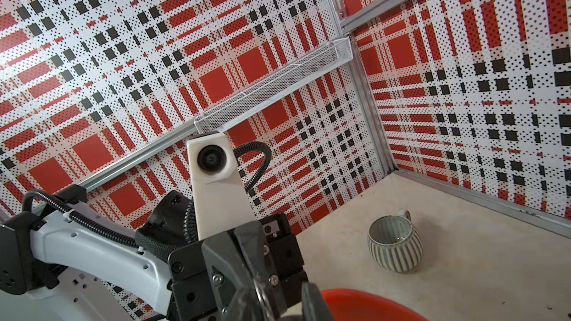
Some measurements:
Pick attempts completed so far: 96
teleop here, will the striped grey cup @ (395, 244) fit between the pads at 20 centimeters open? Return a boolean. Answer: True
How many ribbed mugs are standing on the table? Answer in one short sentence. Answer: There is one ribbed mug on the table.
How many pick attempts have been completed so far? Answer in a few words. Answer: 96 pick attempts
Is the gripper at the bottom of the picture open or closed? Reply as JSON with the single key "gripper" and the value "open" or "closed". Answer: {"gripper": "open"}
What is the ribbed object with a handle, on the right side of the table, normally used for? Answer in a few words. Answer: Holding drinks.
